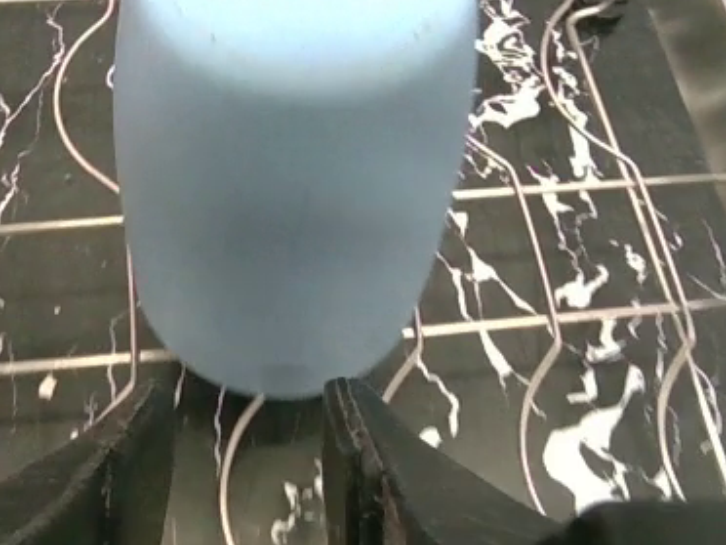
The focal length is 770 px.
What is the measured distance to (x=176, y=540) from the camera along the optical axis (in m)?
0.22

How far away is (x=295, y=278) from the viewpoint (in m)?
0.14

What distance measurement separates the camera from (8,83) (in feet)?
0.92

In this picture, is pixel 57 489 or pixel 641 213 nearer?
pixel 57 489

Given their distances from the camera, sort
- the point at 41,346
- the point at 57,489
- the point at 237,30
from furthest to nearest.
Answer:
the point at 41,346
the point at 237,30
the point at 57,489

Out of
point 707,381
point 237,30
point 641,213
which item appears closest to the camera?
point 237,30

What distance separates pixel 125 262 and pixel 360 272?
135 millimetres

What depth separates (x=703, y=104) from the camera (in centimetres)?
30.6

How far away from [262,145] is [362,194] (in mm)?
19

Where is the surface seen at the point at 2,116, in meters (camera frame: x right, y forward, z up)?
(-0.132, 0.273, 0.057)

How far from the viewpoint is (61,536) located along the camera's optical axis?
7.1cm

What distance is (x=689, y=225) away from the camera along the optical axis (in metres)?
0.29

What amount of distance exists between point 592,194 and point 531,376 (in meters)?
0.08

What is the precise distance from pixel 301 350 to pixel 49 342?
0.375ft

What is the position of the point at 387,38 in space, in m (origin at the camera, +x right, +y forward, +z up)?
(0.003, 0.110, 0.033)

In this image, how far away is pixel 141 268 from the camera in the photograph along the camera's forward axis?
16.6 cm

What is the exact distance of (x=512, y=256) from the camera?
0.28m

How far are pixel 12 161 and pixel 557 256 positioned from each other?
19.7 centimetres

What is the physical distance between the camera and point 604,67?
31.9 cm

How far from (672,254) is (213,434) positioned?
0.17m

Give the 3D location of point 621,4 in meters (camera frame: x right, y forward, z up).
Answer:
(0.104, 0.327, 0.108)

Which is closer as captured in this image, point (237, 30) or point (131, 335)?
point (237, 30)

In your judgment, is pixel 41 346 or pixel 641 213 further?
pixel 641 213
